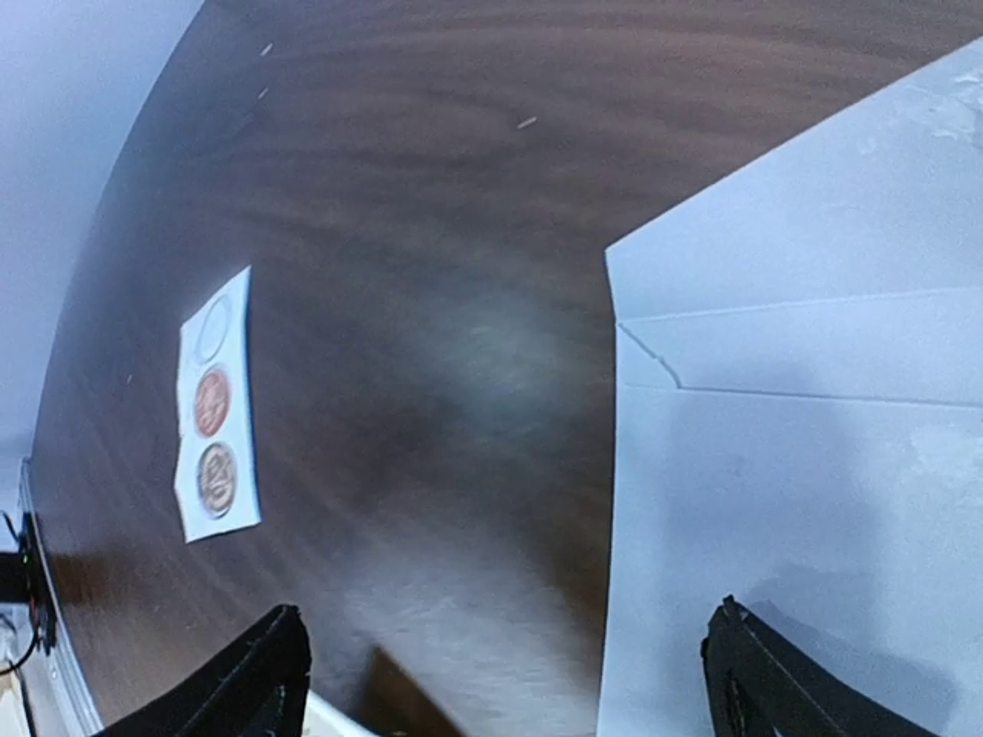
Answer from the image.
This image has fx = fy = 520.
Input: Of the two upright gridlines in a rule-of-thirds overlay, which one, right or left, is more distant from the envelope?
Output: left
Input: Which side of the frame, left or right, holds the envelope?
Output: right
